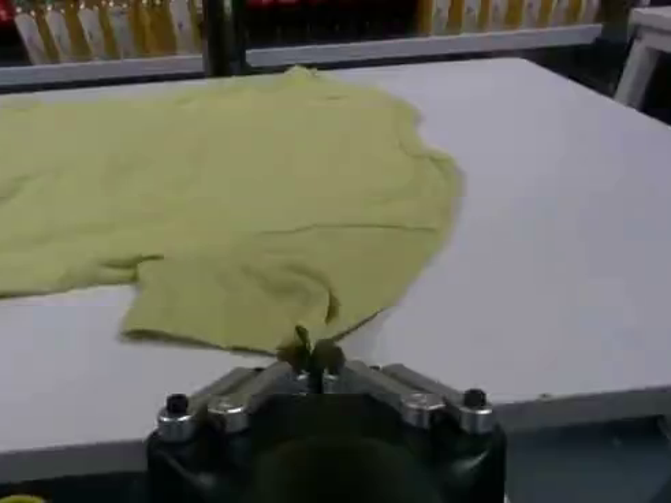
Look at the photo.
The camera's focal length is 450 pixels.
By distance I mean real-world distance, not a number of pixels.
1. Please determine how far apart the point at [223, 64] and the point at [655, 249] are.
Straight line: 97.6 cm.
2. Tell me whether the point at [291, 77] is closer to the camera than the point at [596, 131]. True or false?
False.
3. Is distance camera to the point at [258, 40] smaller than 210 cm? True or false?
True.
4. Estimate the camera's range to the point at [562, 125].
Depth: 50.6 cm.
5. Is the camera closer to the point at [323, 166] than to the point at [223, 64]? True or false?
True.
